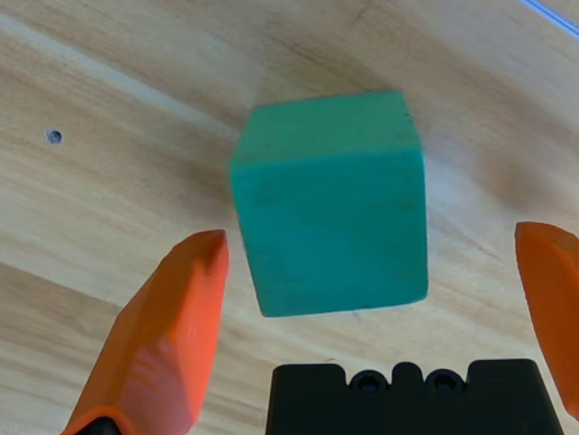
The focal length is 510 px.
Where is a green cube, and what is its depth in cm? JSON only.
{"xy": [331, 201], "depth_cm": 10.6}
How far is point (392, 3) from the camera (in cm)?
12.4
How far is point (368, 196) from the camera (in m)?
0.105
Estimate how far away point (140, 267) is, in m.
0.164
